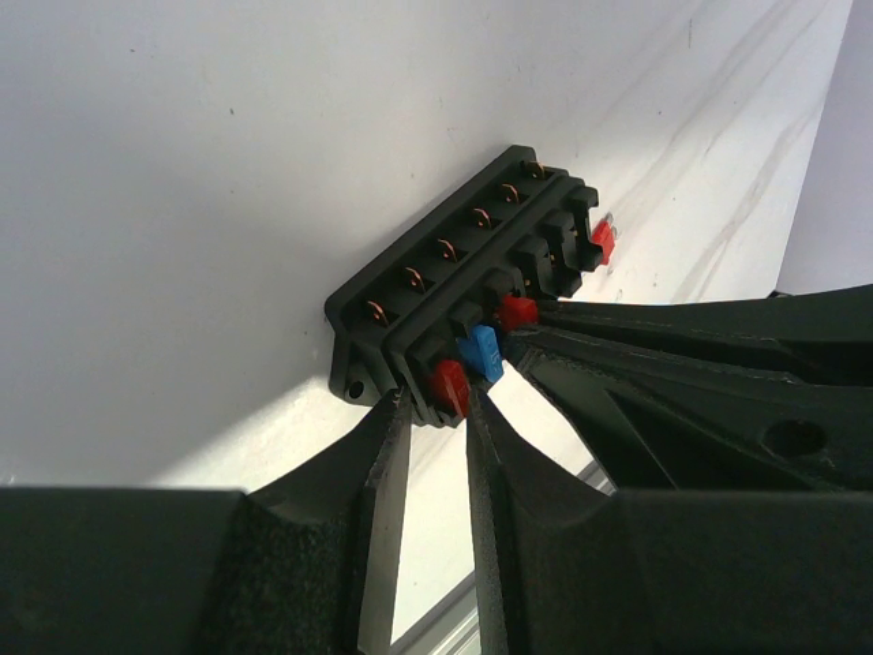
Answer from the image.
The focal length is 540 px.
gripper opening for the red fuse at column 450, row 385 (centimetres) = 1
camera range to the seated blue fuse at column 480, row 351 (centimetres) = 15
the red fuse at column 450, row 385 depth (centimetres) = 14
